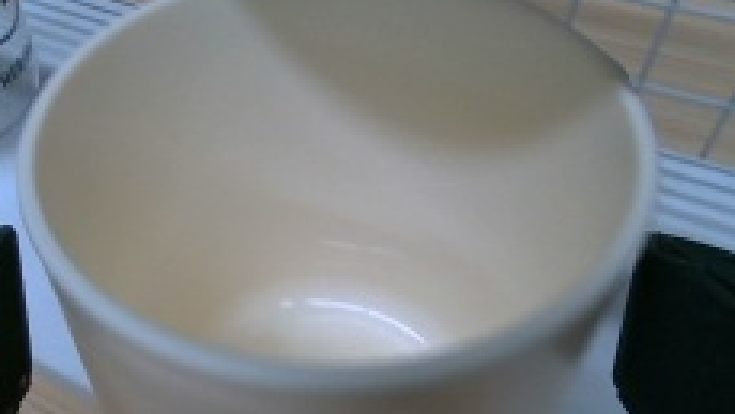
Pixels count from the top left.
Prompt: Tell me the distance from the viewpoint to the cream mug @ (332,274). Give it in centimeters. Reply in plain English.
Response: Looks like 15 cm.

Prompt: Out of the surface at (412,174) and the surface at (521,348), which one is the farther away? Reply in plain English.
Response: Farther: the surface at (412,174)

Prompt: What's the camera's distance to the surface at (91,223)? Give it in centimeters. Reply in plain English.
Response: About 10 cm from the camera.

Prompt: Estimate the camera's range to the surface at (720,300). Give it in centimeters. Reply in plain English.
Response: Close to 8 cm.

Prompt: distance camera the surface at (454,377)
Give it in centimeters. Reply in plain English.
Response: It's 6 cm away.

Prompt: depth of the surface at (126,81)
Give it in centimeters. Reply in plain English.
Response: Approximately 10 cm.

